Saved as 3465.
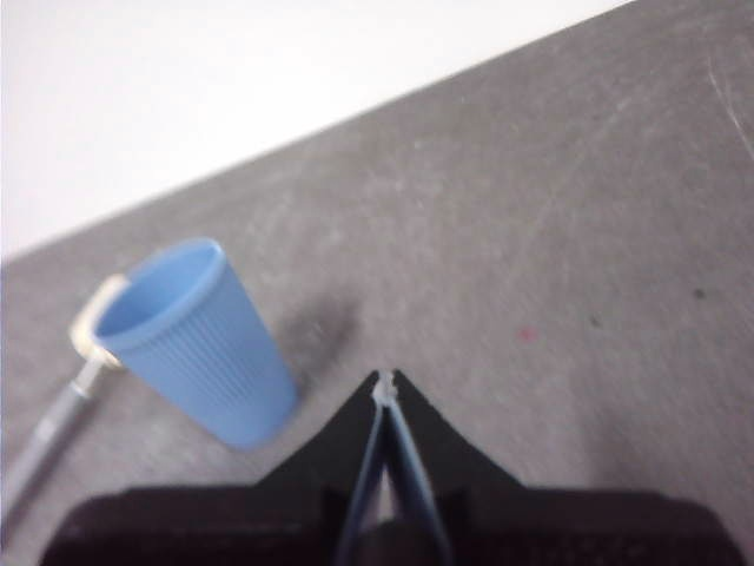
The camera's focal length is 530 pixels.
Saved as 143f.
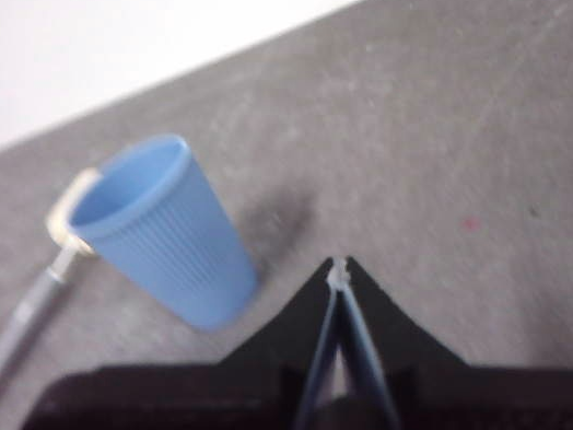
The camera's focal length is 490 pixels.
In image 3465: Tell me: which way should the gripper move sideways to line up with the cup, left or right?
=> left
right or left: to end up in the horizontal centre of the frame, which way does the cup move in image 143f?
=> right
